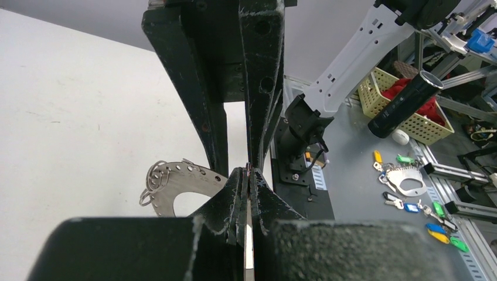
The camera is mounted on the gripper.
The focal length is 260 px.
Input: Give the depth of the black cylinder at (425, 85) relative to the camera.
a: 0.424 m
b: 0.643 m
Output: b
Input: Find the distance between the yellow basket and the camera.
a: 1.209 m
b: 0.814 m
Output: b
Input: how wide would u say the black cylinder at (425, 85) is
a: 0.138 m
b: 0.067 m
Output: b
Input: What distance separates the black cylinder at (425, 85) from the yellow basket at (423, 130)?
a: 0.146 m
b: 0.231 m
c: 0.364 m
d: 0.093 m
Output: b
